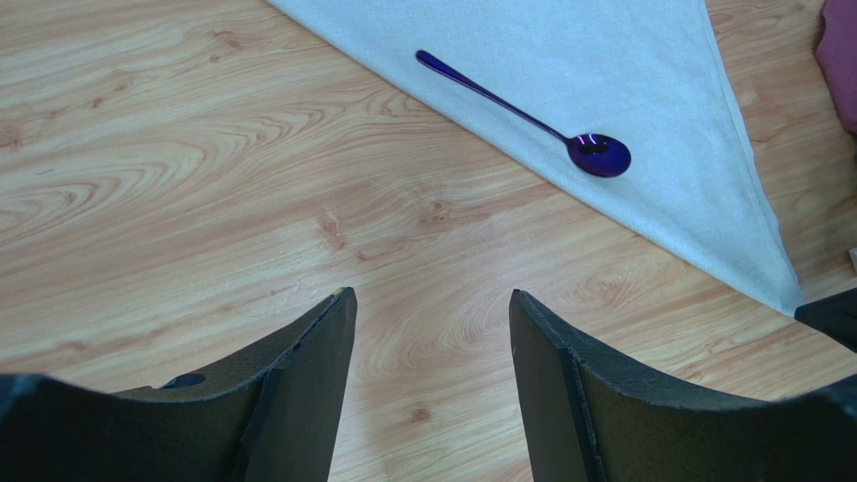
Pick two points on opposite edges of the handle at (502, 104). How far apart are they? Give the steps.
Real span ≈ 15.4 cm
Edge pixels: (416, 53), (564, 141)
Span in the image = √((564 - 416)² + (141 - 53)²) = 172 px
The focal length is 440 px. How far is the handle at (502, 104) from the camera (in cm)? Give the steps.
Distance = focal length × real span / span in the image = 440 × 15.4 / 172 = 39.4 cm
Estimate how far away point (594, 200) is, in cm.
39.6
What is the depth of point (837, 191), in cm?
43.6
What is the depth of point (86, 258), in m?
0.335
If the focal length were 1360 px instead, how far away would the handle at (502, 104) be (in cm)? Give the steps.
Distance = focal length × real span / span in the image = 1360 × 15.4 / 172 = 121.8 cm
